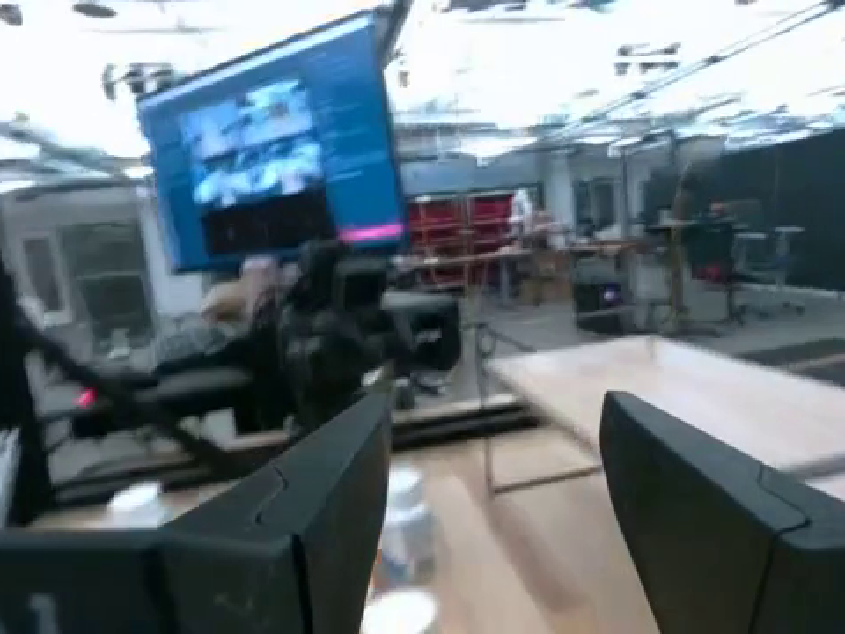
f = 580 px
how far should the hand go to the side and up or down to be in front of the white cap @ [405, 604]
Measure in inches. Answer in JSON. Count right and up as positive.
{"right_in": -1.7, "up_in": -12.0}
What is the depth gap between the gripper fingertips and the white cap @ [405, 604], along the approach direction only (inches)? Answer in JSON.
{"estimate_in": 9.5}
